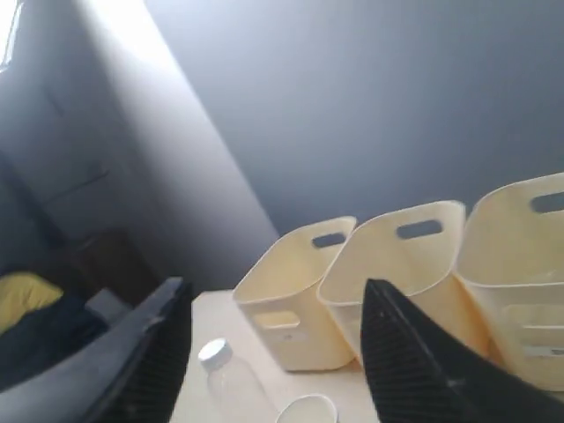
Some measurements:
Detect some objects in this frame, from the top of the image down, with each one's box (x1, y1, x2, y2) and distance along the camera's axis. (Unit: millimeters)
beige plastic bin: [456, 174, 564, 390], 601 mm
beige plastic bin: [318, 201, 487, 358], 706 mm
beige plastic bin: [234, 217, 356, 371], 773 mm
white bottle: [198, 338, 278, 423], 517 mm

